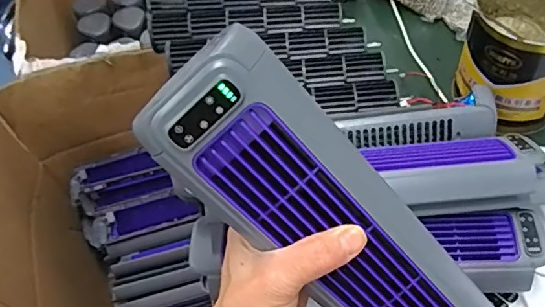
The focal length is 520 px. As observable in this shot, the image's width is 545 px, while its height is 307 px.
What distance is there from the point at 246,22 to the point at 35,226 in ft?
1.993

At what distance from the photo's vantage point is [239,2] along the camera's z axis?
651mm

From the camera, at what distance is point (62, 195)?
1.103 m

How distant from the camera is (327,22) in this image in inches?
24.56

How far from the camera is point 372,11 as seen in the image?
0.687 m

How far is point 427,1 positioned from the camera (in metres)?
0.653

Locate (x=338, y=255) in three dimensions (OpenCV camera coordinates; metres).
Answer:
(0.037, 0.056, 0.278)

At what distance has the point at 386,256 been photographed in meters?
0.305

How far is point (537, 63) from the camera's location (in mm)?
486

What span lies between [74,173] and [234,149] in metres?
0.899

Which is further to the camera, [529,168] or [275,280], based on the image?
[529,168]

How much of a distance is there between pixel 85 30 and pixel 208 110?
3.779ft

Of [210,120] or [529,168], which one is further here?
[529,168]

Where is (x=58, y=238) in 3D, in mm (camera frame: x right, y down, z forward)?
(-409, 171, 1049)

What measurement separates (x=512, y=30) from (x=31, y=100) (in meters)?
0.780

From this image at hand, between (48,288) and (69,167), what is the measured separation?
0.255m

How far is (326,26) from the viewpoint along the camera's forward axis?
24.33 inches

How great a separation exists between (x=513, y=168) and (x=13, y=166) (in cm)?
85.8

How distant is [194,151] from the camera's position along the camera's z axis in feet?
0.883

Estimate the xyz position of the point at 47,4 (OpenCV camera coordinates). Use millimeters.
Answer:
(-422, -275, 1105)
